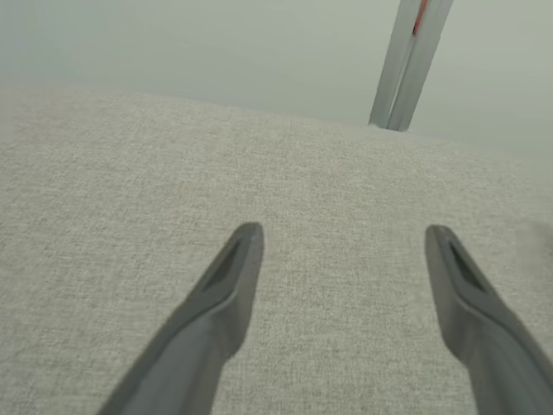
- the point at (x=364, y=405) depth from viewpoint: 159 mm
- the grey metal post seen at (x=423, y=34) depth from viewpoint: 604 mm
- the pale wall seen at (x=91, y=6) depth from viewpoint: 622 mm
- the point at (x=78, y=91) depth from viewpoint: 372 mm
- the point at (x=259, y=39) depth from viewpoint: 628 mm
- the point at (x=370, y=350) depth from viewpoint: 178 mm
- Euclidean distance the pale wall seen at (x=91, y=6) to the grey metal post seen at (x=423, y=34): 497 mm
